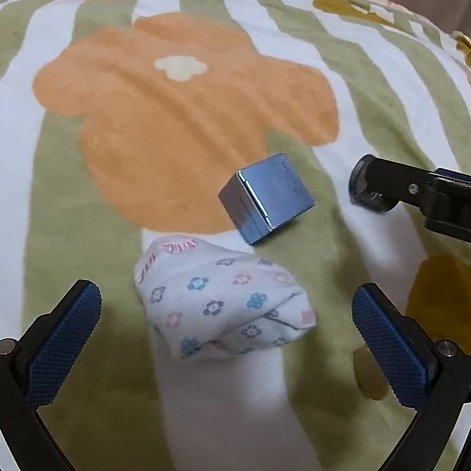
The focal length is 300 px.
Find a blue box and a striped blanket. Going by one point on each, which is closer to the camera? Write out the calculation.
Blue box: pixel (266, 194), depth ≈ 16.0 cm
Striped blanket: pixel (82, 104), depth ≈ 20.0 cm
Compare the depths: 16.0 < 20.0
Closer to the camera: blue box
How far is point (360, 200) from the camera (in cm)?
20.4
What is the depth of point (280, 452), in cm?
9.9
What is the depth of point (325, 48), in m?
0.308
